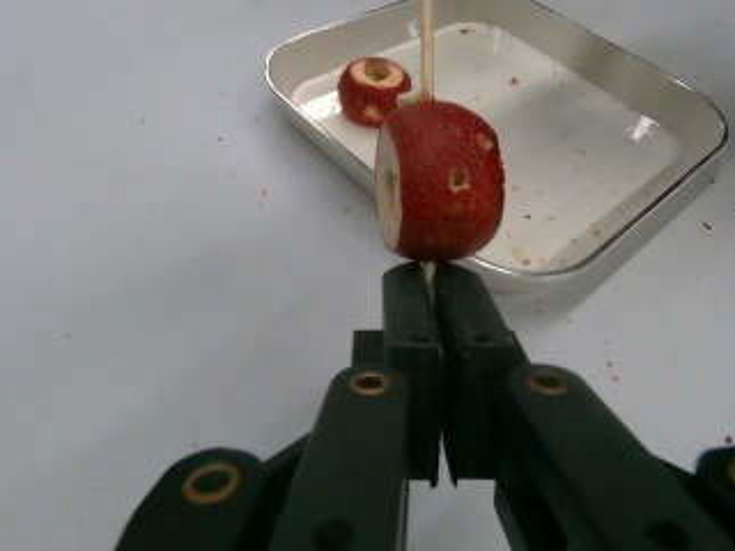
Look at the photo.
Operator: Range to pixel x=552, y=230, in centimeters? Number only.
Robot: 17.8
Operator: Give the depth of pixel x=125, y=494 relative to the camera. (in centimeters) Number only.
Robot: 12.0
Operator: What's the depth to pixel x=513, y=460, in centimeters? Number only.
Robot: 6.9
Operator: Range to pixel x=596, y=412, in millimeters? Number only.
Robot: 62
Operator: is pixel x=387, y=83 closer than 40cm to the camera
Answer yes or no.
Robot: Yes.
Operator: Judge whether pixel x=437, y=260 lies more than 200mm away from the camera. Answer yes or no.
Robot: No.
